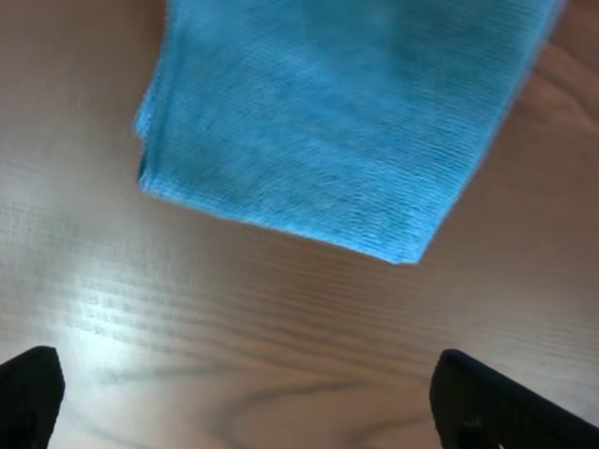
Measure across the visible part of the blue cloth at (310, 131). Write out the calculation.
Physical size ≈ 15.4 cm
Opposite edges: (137, 131), (496, 131)
Apparent size = 496 - 137 = 359 px
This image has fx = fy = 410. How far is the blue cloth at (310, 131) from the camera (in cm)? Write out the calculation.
Depth = focal length · physical size / apparent size = 410 · 15.4 / 359 = 17.6 cm
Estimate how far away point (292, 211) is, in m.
0.17
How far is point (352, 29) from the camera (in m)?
0.17
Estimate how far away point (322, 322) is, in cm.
23.3
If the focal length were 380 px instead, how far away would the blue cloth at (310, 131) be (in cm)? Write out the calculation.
Depth = focal length · physical size / apparent size = 380 · 15.4 / 359 = 16.3 cm
